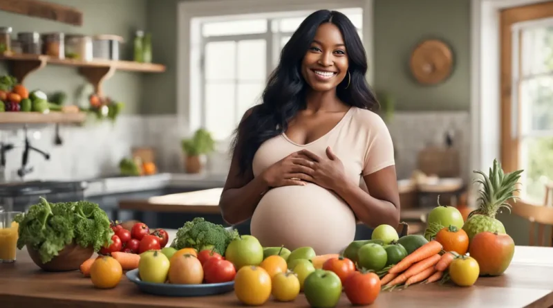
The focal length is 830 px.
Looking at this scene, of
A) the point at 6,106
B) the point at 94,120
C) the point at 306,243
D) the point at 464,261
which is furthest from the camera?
the point at 94,120

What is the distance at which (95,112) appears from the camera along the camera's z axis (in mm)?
6957

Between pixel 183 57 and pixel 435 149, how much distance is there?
253cm

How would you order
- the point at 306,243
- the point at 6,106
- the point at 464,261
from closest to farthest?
1. the point at 464,261
2. the point at 306,243
3. the point at 6,106

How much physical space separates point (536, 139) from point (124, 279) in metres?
4.69

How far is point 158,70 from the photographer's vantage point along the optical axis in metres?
7.54

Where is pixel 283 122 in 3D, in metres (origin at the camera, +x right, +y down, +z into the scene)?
(0.02, -0.10, 2.62)

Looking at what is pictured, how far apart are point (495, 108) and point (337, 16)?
422cm

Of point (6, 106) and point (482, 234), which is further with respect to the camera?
point (6, 106)

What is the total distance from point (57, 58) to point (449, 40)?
10.0 feet

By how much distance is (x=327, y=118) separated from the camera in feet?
8.63

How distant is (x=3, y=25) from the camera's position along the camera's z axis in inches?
237

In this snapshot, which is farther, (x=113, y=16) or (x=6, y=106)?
(x=113, y=16)

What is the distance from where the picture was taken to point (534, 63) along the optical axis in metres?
6.12

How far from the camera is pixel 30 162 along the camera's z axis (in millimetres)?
6309

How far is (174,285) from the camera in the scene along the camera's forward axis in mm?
1858

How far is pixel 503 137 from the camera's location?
254 inches

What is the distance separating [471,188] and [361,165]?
4067 millimetres

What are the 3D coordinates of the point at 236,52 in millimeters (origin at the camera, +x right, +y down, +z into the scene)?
(-366, -936, 7609)

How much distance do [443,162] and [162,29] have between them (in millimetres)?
2940

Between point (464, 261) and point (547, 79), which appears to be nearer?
point (464, 261)

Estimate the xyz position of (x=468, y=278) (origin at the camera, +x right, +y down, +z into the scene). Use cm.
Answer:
(46, 30, 199)

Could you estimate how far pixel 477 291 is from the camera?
1.95 m
